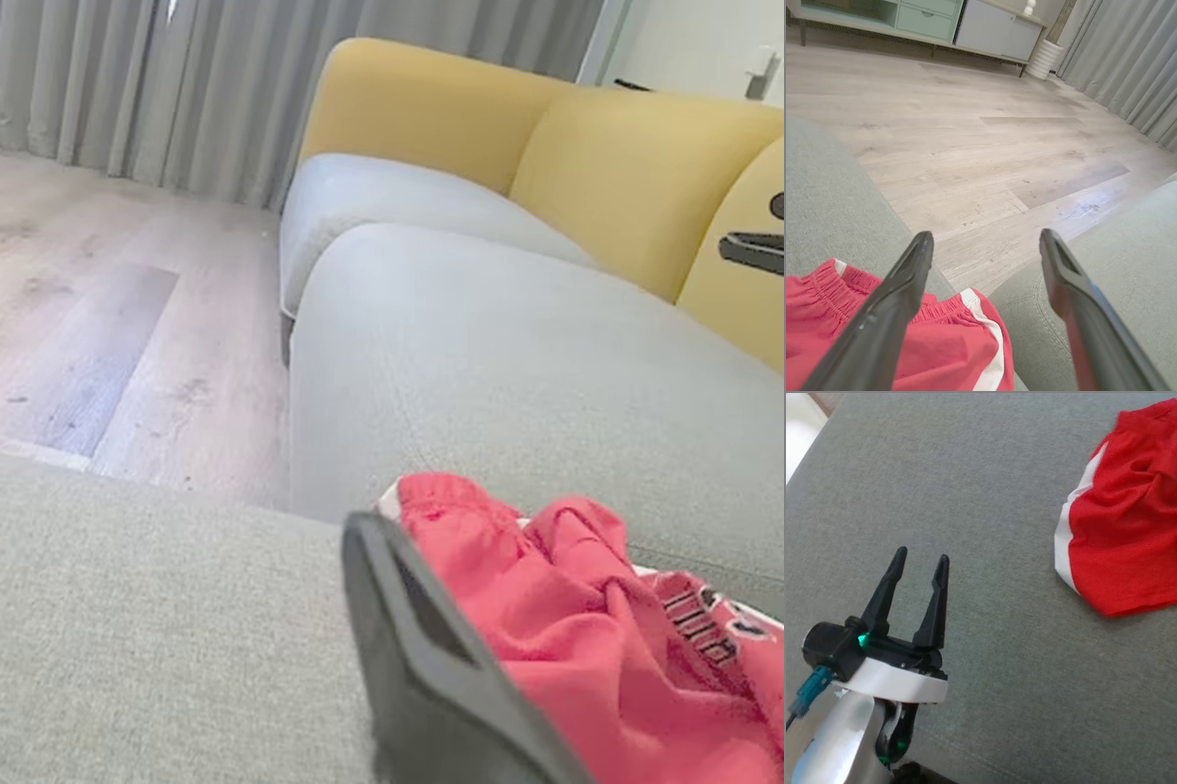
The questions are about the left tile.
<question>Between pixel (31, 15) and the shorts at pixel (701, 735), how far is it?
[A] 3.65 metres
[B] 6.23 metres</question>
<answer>A</answer>
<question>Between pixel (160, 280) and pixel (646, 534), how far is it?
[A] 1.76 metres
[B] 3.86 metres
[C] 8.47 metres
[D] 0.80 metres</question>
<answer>A</answer>
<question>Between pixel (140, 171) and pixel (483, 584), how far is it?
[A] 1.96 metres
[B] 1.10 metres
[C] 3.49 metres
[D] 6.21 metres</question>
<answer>C</answer>
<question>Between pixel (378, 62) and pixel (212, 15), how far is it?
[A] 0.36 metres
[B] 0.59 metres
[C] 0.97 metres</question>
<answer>C</answer>
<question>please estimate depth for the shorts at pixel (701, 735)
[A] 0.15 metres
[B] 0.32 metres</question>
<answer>B</answer>
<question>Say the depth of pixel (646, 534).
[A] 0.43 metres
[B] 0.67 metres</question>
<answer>B</answer>
